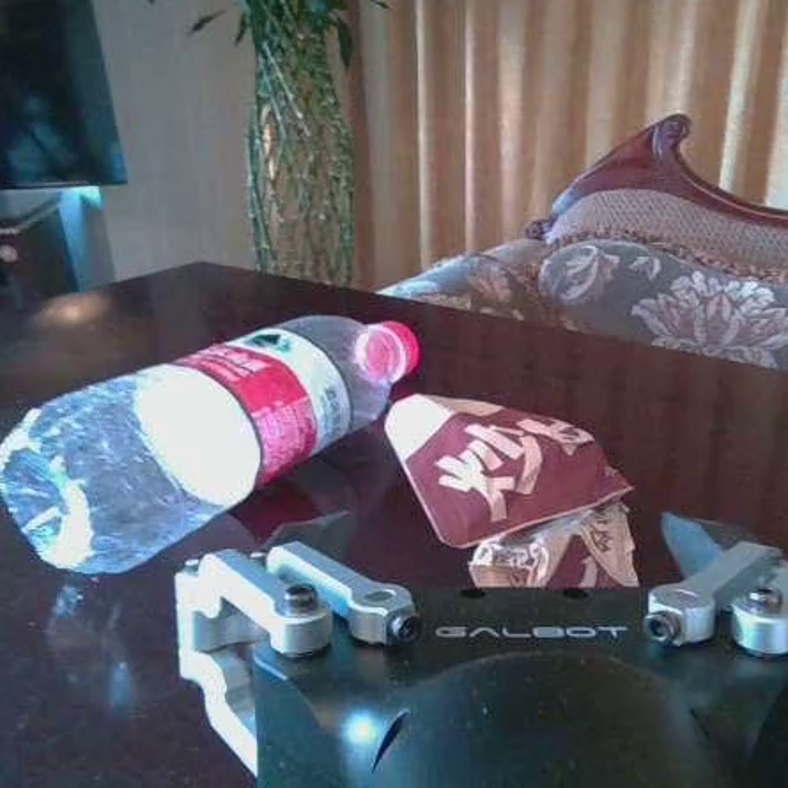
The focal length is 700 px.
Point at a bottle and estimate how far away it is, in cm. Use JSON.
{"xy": [121, 464], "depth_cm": 22.6}
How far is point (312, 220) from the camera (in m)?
2.098
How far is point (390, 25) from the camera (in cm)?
237.2
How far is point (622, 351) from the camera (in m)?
0.437
